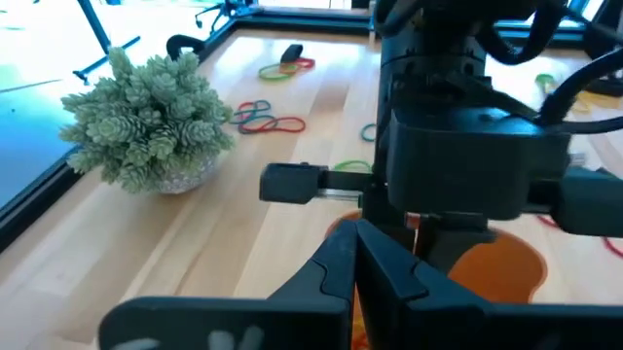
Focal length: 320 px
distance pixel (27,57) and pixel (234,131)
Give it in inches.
About 126.0 in.
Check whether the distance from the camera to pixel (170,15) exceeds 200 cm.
Yep.
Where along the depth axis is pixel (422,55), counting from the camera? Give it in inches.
About 6.4 in.
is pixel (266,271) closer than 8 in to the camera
Nope.
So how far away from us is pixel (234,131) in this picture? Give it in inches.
About 17.3 in.
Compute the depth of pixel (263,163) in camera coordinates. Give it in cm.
About 39.1 cm.
